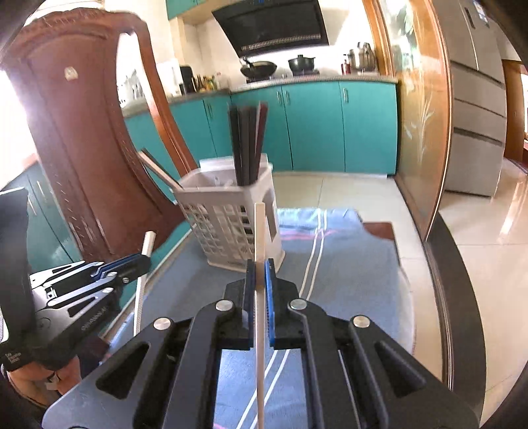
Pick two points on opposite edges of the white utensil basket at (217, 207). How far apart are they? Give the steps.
Physical size ≈ 16.6 cm
Edge pixels: (220, 166), (236, 270)
Size in pixels = sqrt((236 - 220)^2 + (270 - 166)^2) = 105 px
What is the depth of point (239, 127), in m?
0.15
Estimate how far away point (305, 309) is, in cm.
7.5
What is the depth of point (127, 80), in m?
0.65
